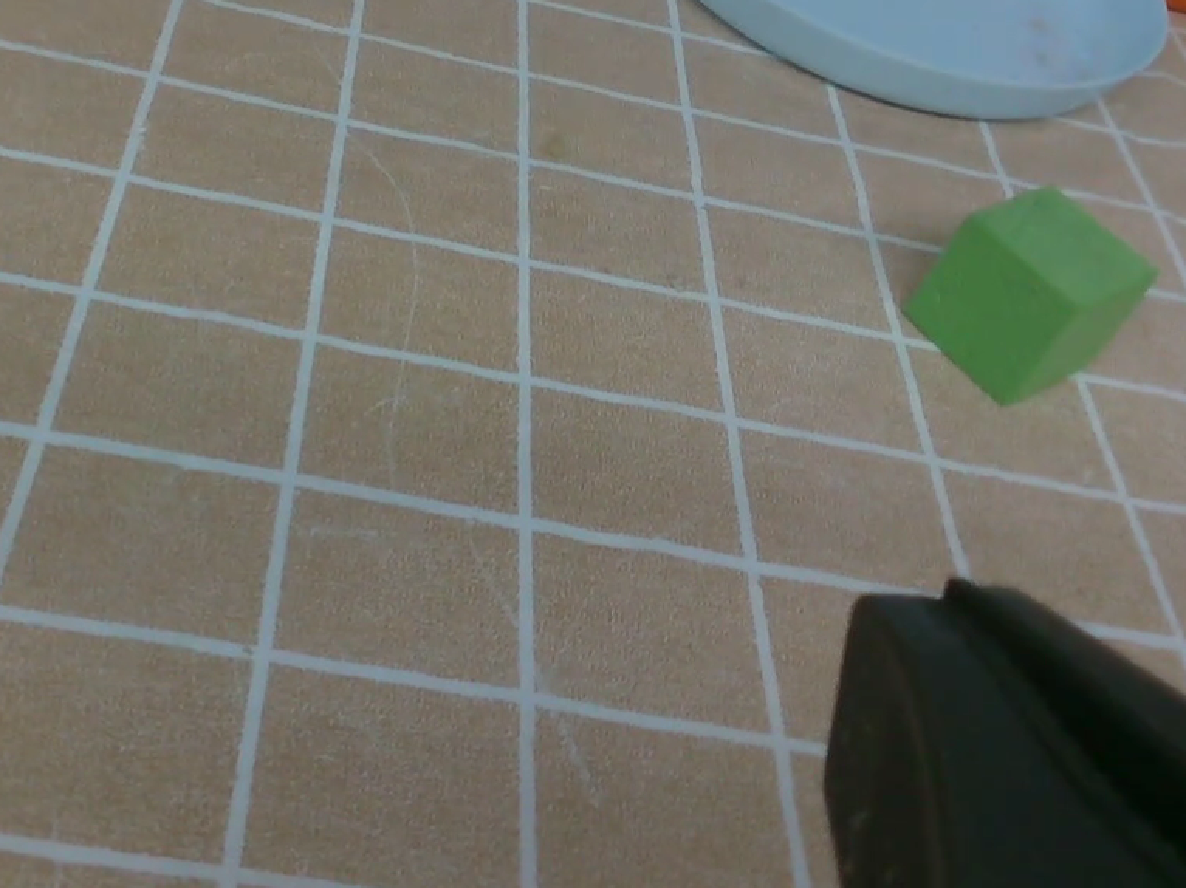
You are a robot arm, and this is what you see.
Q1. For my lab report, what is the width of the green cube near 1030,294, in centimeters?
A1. It's about 4.5cm across.

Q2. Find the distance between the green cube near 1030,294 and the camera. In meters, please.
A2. 0.328m.

